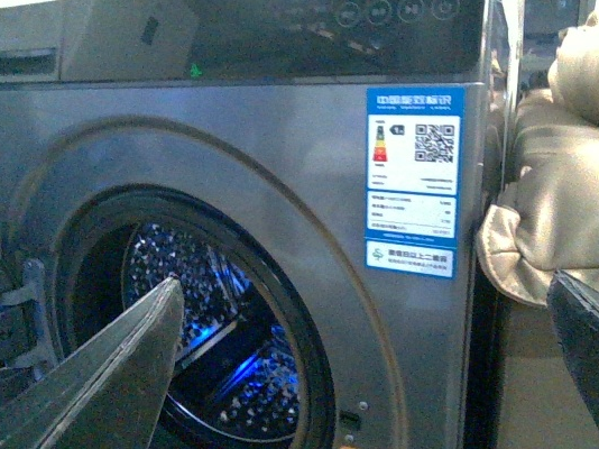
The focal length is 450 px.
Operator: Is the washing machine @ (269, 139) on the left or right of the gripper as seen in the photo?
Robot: left
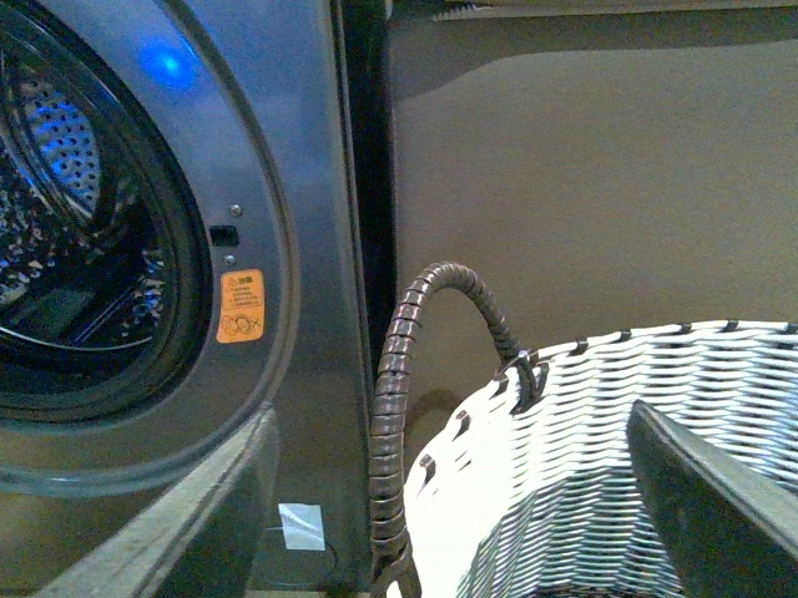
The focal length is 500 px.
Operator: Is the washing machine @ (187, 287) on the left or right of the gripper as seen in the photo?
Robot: left
